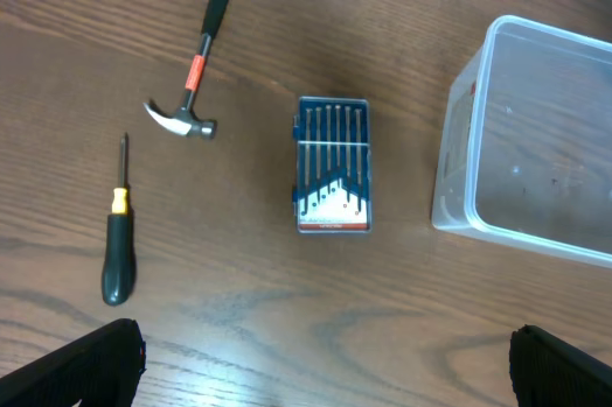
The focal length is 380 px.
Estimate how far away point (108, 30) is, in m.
0.36
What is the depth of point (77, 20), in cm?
35.6
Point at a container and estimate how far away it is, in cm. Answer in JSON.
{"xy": [568, 181], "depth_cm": 40.5}
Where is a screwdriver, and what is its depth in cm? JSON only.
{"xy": [119, 266], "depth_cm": 31.5}
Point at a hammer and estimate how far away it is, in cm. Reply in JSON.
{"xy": [181, 124], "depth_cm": 34.9}
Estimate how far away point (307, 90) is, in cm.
37.9
